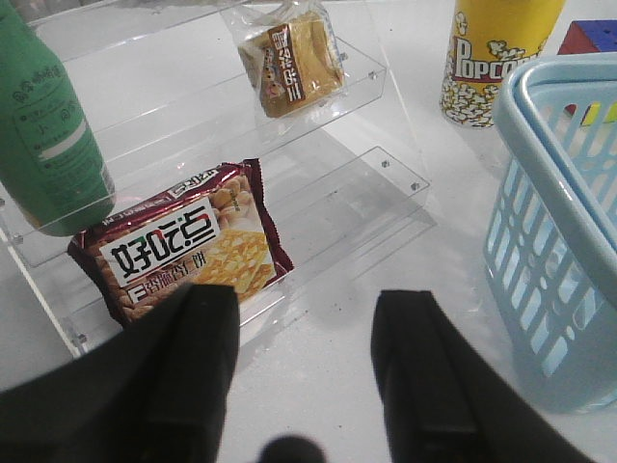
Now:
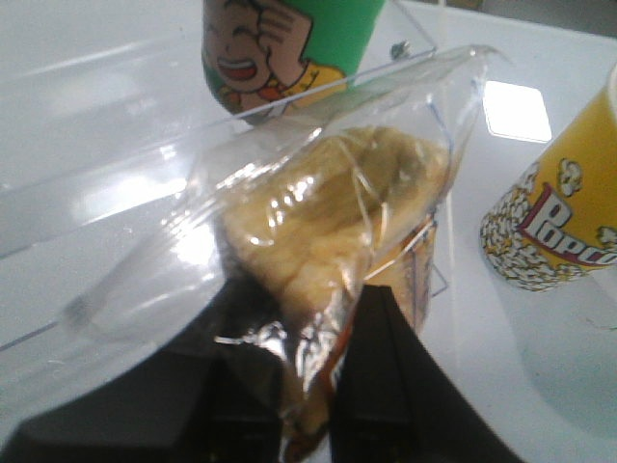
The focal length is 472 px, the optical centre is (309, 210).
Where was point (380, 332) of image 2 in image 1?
on the gripper
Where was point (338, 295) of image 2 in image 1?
out of view
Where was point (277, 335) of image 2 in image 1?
out of view
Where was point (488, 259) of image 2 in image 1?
[447, 116]
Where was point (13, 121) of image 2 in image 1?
[128, 99]
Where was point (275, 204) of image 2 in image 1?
out of view
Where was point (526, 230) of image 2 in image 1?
[456, 74]
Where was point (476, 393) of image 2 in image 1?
[448, 182]
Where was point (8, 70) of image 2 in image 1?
[120, 77]
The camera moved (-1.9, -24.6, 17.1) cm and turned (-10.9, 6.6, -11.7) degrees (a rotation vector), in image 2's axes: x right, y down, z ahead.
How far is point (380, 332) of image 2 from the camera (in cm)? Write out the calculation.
Same point in image 1: it moves with the camera, so can't triangulate
Estimated depth: about 9.6 cm
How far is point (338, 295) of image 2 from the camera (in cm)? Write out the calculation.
Same point in image 1: out of view, so can't triangulate
Estimated depth: about 10.2 cm
